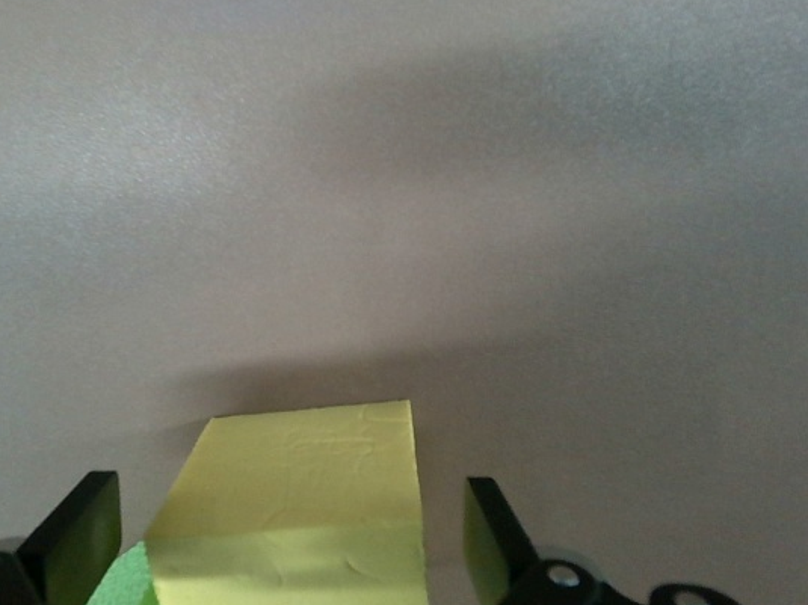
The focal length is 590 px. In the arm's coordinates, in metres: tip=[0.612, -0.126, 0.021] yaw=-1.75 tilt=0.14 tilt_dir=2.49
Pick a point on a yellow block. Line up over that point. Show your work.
Yellow block: at (286, 531)
Where the gripper would land: (292, 506)
Error right in the picture ≈ 0.003 m
Error up in the picture ≈ 0.015 m (as if seen from straight overhead; perspective puts the point's pixel below the landing spot)
Picture right, in the arm's axes = (cos(yaw), sin(yaw)) = (cos(-1.75), sin(-1.75)) = (-0.178, -0.984)
Picture up, in the arm's axes = (-sin(yaw), cos(yaw)) = (0.984, -0.178)
Move = error right × picture right + error up × picture up = 0.003 × (-0.178, -0.984) + 0.015 × (0.984, -0.178) = (0.014, -0.006) m
Target = tip + move = (0.612, -0.126) + (0.014, -0.006) = (0.626, -0.132) m
Distance to move = √(0.014² + (-0.006)²) = 0.015 m
Lined up before the move (within 0.02 m)? 0.015 < 0.02, so yes
